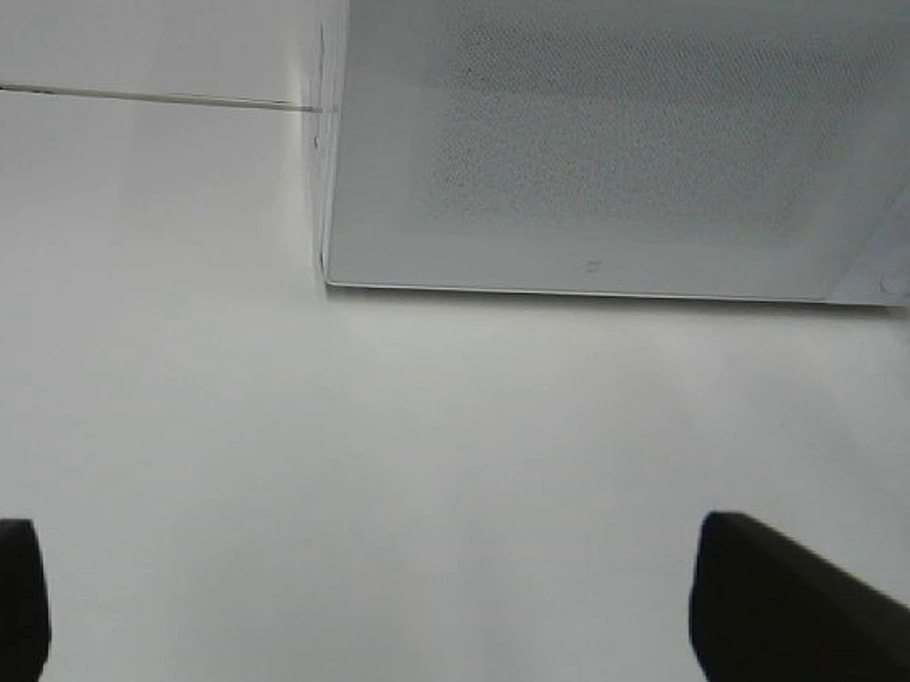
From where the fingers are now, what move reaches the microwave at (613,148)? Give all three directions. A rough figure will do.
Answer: 138 mm to the right, 21 mm up and 367 mm forward to get there.
